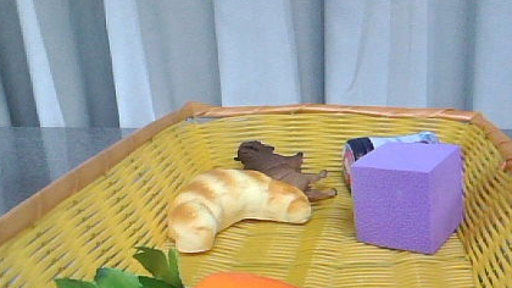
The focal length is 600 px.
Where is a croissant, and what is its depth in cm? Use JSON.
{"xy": [234, 203], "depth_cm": 42.6}
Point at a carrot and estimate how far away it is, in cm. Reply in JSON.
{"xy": [252, 287], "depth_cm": 28.3}
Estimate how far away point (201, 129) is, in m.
0.538
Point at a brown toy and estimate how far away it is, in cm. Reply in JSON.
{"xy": [279, 166], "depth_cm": 49.0}
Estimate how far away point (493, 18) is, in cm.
67.2
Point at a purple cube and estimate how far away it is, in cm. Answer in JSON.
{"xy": [405, 195], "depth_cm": 39.1}
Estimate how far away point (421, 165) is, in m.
0.390
